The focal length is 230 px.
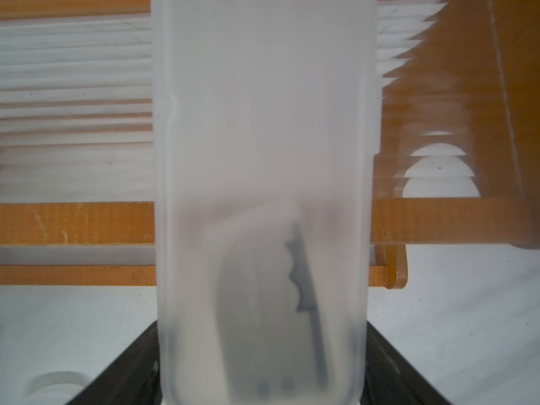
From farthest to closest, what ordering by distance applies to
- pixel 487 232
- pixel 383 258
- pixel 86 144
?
pixel 86 144 → pixel 383 258 → pixel 487 232

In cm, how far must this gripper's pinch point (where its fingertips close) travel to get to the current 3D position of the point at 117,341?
23.7

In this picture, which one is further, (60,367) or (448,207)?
(60,367)

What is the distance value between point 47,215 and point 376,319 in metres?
0.28

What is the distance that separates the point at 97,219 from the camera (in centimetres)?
10.3

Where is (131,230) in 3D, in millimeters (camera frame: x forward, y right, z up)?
(102, -64, -12)

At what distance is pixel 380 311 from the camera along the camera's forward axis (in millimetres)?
247

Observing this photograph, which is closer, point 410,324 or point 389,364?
point 389,364

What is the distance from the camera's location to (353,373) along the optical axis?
0.08m

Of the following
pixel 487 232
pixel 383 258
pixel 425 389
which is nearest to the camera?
pixel 425 389

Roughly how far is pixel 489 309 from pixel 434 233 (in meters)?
0.23

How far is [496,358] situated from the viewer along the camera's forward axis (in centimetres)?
24.1

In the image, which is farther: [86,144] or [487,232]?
[86,144]

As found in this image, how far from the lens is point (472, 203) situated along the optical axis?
0.347 ft

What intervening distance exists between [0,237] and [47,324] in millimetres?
216

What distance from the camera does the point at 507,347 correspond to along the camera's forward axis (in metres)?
0.24

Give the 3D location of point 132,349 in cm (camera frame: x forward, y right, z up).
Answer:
(7.4, -4.6, -4.5)

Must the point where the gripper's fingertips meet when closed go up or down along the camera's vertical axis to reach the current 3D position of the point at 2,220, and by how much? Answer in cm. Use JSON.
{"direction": "up", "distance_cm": 4.3}

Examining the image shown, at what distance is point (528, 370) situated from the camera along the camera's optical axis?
9.43 inches

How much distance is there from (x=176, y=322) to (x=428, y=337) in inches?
10.77

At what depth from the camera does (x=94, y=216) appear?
103 mm

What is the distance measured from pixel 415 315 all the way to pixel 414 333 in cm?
1.7

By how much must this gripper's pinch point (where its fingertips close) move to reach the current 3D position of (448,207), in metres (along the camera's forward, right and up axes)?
(0.011, 0.083, 0.049)

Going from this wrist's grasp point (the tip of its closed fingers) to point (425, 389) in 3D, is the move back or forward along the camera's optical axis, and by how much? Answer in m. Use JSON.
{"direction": "back", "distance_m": 0.031}

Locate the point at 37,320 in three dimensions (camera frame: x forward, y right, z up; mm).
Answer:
(244, -259, -122)

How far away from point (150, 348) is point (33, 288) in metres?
0.29

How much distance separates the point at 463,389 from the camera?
236 millimetres
